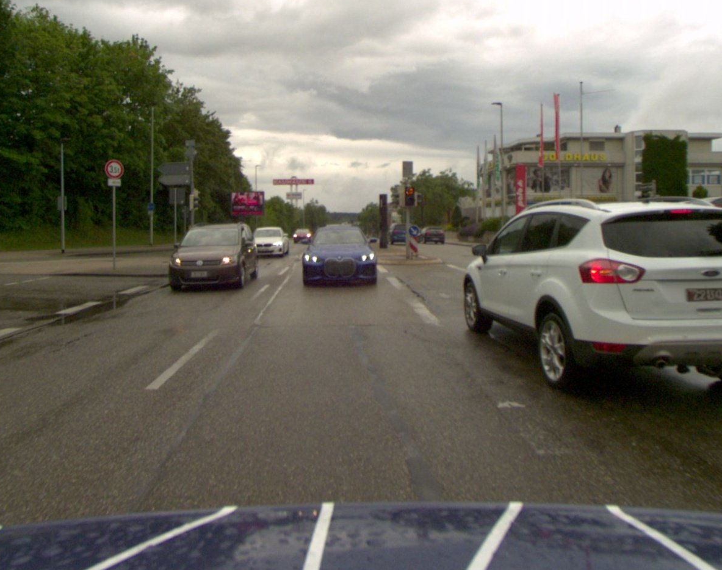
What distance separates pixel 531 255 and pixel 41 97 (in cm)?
3535

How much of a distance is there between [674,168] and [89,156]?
62777 mm

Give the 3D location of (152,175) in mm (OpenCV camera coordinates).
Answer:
(-18552, -9666, 47194)

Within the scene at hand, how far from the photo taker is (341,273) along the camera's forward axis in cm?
1315

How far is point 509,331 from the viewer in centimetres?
617

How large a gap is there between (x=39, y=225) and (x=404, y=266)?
1089 inches

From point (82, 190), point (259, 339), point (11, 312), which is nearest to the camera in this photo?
point (259, 339)

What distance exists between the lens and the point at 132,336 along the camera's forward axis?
328 inches

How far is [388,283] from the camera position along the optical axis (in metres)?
14.8

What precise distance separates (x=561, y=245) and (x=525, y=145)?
72.7 meters

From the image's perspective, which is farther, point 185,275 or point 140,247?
point 140,247

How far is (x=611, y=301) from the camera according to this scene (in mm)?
4452

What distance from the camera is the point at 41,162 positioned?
3138 cm

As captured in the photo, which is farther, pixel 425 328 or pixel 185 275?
pixel 185 275

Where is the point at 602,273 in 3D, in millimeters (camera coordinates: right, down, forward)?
(1873, -107, 4489)

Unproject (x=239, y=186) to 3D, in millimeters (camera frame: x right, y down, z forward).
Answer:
(-16205, -13064, 71472)

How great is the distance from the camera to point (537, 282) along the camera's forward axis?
5.35 meters

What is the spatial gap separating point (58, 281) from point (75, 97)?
77.6 ft

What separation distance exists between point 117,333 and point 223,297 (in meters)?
4.07

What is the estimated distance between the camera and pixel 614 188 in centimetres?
6940

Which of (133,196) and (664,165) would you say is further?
(664,165)

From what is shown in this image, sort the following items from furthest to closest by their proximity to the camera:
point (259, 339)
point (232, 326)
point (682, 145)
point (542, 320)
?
point (682, 145)
point (232, 326)
point (259, 339)
point (542, 320)

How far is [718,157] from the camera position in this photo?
69.1 metres
